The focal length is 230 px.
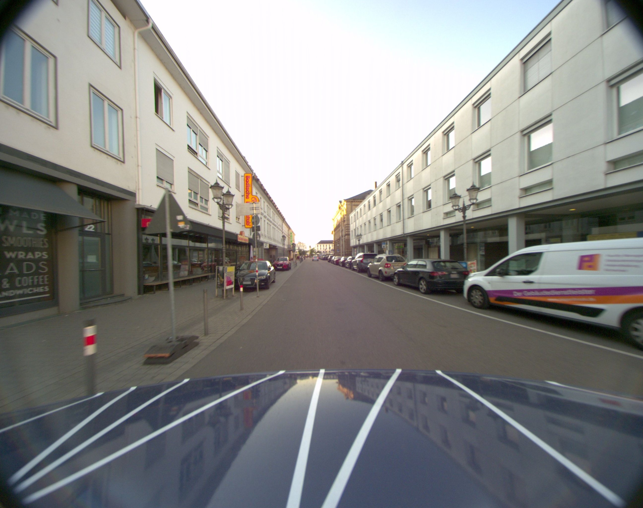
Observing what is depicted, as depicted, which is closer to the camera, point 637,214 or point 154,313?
point 154,313

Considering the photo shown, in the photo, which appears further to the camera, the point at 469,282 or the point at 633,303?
the point at 469,282

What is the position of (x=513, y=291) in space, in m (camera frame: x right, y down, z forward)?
(4.54, 0.84, 5.36)

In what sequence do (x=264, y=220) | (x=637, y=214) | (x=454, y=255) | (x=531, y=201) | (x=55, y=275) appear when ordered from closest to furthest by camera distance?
1. (x=55, y=275)
2. (x=531, y=201)
3. (x=637, y=214)
4. (x=454, y=255)
5. (x=264, y=220)

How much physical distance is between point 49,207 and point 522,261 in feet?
38.2

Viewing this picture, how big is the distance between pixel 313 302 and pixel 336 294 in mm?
1877

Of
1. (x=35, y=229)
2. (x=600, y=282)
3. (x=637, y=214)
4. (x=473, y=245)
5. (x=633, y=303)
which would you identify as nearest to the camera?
(x=633, y=303)

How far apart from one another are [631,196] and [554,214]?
3549 millimetres

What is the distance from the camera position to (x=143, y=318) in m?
6.56

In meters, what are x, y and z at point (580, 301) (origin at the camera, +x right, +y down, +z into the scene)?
(4.75, 0.84, 4.17)

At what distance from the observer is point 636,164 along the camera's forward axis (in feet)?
24.0

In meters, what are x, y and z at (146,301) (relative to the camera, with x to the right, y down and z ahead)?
(-6.82, 1.76, 8.75)

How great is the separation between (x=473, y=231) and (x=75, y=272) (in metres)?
23.1

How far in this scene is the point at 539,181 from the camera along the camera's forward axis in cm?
1004

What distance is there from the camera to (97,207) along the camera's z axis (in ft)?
27.8

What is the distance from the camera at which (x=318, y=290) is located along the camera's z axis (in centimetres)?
1118

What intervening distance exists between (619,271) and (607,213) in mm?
11464

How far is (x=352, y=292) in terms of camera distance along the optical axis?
10.2 metres

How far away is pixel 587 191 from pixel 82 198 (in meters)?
17.8

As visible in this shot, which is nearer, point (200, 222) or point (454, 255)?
point (200, 222)

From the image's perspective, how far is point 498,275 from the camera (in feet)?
19.0

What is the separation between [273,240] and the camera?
140 ft

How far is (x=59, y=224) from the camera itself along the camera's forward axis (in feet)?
21.3
